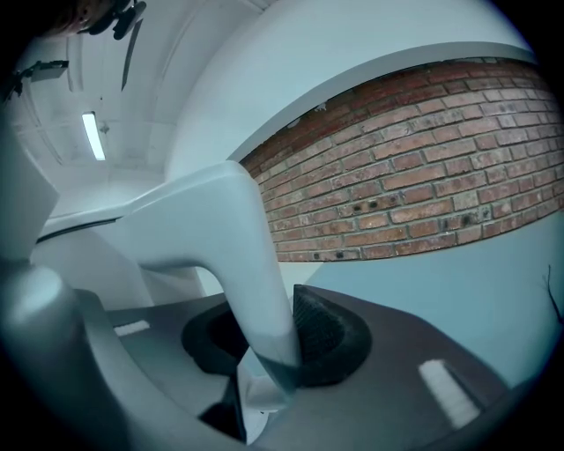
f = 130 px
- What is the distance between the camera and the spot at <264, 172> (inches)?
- approx. 27.7 inches
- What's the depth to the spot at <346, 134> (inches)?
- approx. 16.9 inches
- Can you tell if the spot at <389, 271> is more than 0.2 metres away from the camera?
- yes
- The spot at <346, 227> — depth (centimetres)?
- approx. 47.6 centimetres
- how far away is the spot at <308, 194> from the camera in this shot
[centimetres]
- approx. 56.4 centimetres
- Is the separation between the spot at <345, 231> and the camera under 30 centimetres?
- no
